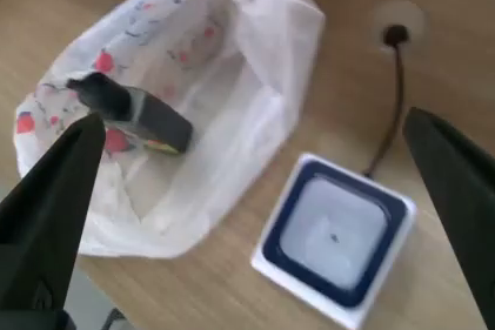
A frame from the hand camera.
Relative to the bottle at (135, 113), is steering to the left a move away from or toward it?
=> Toward
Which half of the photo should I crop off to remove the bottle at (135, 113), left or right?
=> Left
